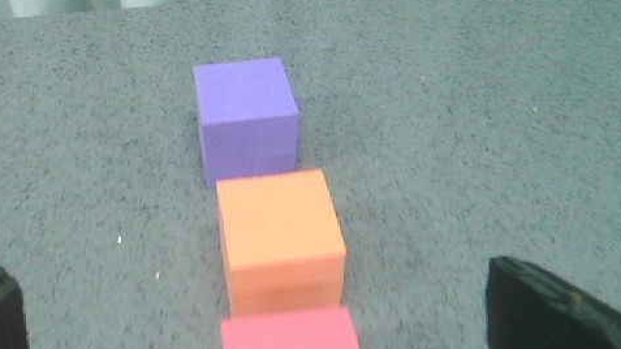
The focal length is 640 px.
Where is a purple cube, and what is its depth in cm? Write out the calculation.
Pixel: (248, 111)
Endpoints: (199, 126), (299, 116)
Span in pixels = √((299 − 199)² + (126 − 116)²) = 100 px
Real span ≈ 6.2 cm
Distance from the camera = focal length × real span ÷ span in pixels = 640 × 6.2 ÷ 100 = 39.7 cm
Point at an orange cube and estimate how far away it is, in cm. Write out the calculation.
Pixel: (283, 246)
Endpoints: (221, 249), (342, 235)
Span in pixels = √((342 − 221)² + (249 − 235)²) = 122 px
Real span ≈ 6.1 cm
Distance from the camera = focal length × real span ÷ span in pixels = 640 × 6.1 ÷ 122 = 32.0 cm
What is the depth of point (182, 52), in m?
0.541
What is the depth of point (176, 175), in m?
0.440
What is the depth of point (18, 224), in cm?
41.1
